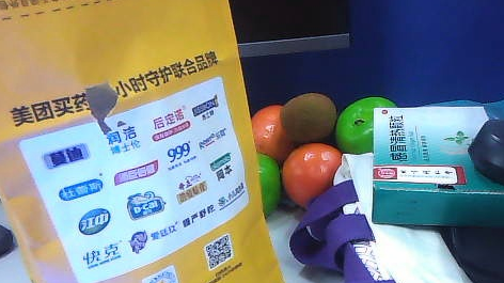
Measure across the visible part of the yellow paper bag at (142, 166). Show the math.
Physical size ≈ 14.3 cm
Edges: (1, 195), (252, 145)
Size in pixels = √((252 - 1)² + (195 - 145)²) = 256 px
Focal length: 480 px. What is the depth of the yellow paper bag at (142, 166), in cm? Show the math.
Distance = focal length × physical size / size in pixels = 480 × 14.3 / 256 = 26.8 cm
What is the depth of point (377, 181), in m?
0.381
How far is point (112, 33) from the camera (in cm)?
22.9
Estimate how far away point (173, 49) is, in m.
0.257
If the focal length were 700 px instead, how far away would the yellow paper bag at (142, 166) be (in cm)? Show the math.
Distance = focal length × physical size / size in pixels = 700 × 14.3 / 256 = 39.1 cm
